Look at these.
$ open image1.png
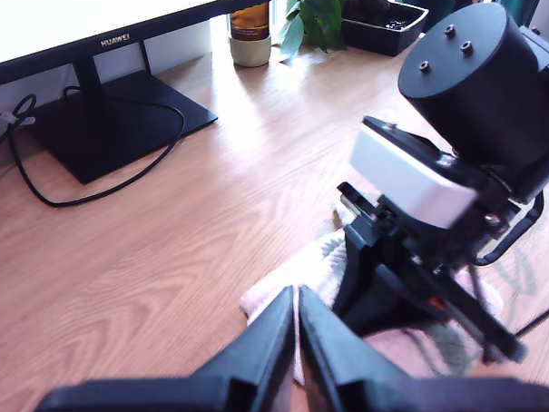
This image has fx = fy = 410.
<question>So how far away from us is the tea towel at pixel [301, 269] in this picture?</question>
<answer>0.34 m</answer>
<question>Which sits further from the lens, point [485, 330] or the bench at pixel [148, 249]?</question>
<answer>the bench at pixel [148, 249]</answer>
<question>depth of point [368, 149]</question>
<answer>0.22 m</answer>
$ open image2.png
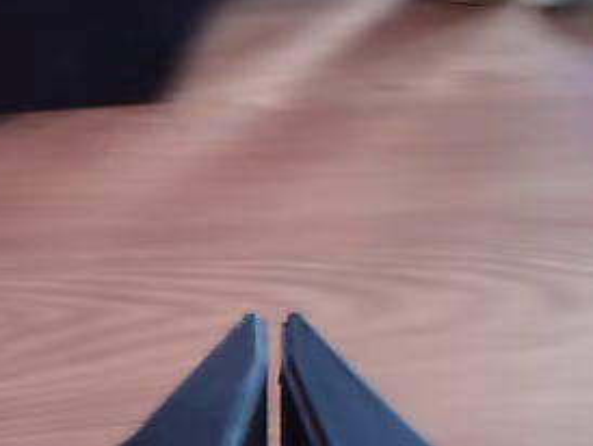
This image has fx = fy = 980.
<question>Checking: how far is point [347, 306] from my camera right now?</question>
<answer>0.34 m</answer>
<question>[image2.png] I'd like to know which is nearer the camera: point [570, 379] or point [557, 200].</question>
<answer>point [570, 379]</answer>
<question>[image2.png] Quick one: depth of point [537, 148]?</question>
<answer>0.39 m</answer>
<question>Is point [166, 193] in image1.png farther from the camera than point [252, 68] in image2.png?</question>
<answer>no</answer>
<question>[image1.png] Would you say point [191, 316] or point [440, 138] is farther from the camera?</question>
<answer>point [440, 138]</answer>
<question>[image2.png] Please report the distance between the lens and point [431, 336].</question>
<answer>0.33 m</answer>
